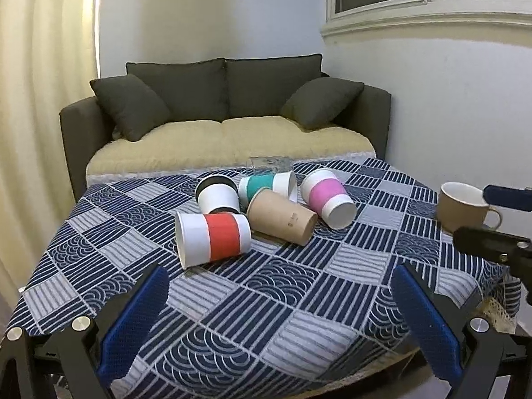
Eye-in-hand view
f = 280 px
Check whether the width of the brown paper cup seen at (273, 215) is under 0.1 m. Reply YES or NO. YES
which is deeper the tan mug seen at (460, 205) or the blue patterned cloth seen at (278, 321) The tan mug
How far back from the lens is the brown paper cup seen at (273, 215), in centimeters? 38.8 cm
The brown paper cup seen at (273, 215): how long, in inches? 3.8 in
